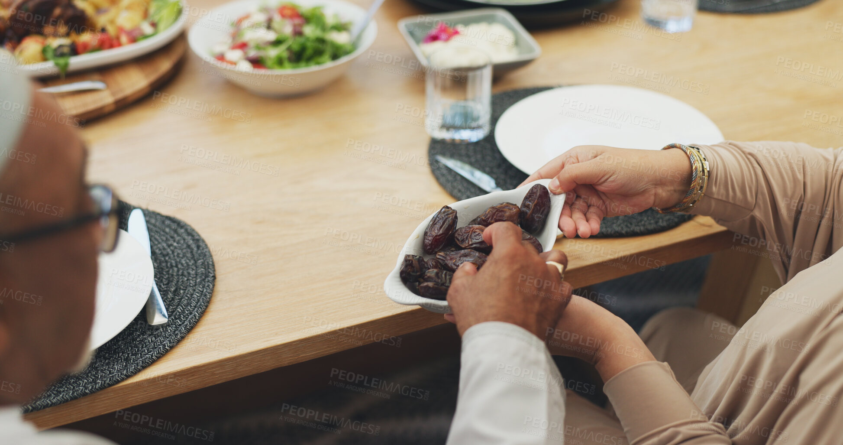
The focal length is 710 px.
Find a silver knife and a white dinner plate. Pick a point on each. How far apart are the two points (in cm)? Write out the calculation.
Silver knife: at (144, 241), depth ≈ 75.5 cm
White dinner plate: at (596, 122), depth ≈ 95.8 cm
Difference across the image ≈ 55.5 cm
Depth difference = 95.8 − 75.5 = 20.3 cm
Straight-line distance = √(difference across the image² + depth difference²) = √(55.5² + 20.3²) = 59.1 cm
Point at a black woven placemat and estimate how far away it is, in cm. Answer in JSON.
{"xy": [513, 176], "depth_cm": 88.2}
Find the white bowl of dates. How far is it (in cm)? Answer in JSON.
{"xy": [468, 241], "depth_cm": 68.3}
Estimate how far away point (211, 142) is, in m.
0.959
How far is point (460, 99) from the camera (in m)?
0.954
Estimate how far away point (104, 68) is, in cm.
105.6
